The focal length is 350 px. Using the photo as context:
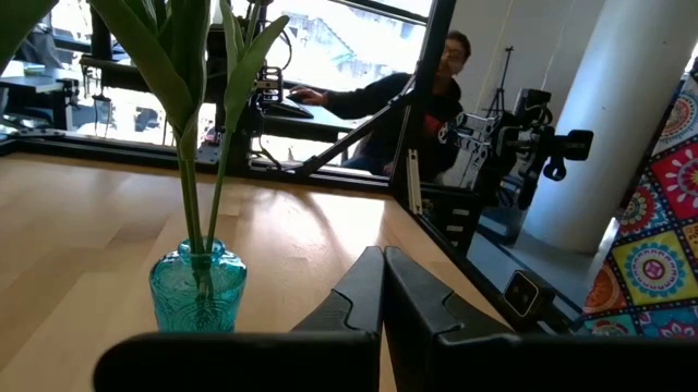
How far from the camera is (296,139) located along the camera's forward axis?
45.48 inches

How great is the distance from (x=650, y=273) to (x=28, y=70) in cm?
318.6

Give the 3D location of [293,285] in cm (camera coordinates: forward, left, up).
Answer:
(41.1, 6.8, -10.1)

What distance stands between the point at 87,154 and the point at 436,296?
0.756m

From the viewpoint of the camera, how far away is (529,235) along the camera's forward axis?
10.807 ft

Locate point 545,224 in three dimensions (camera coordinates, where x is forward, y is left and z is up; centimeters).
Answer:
(304.3, -167.6, -22.2)

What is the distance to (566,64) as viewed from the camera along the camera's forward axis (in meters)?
2.808

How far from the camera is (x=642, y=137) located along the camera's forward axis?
245.0 centimetres

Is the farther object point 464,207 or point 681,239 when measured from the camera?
point 681,239

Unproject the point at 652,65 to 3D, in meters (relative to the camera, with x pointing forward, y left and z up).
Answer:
(2.294, -1.972, 0.877)

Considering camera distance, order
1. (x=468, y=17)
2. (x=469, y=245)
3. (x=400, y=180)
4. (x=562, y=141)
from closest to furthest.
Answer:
(x=562, y=141) < (x=400, y=180) < (x=469, y=245) < (x=468, y=17)

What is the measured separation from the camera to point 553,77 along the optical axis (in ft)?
9.395

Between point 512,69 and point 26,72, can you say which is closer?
point 26,72

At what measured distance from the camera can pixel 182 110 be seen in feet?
0.568

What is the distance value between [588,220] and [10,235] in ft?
10.963

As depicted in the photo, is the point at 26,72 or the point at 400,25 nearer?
the point at 26,72

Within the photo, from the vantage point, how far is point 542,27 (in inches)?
109.38

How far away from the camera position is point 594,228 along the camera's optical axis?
112.10 inches

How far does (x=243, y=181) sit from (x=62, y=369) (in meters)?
0.467

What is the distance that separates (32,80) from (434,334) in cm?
218.8

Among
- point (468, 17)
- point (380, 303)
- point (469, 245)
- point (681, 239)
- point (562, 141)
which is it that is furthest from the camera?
point (468, 17)

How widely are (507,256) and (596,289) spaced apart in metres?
0.860

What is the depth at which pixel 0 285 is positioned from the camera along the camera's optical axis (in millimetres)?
316
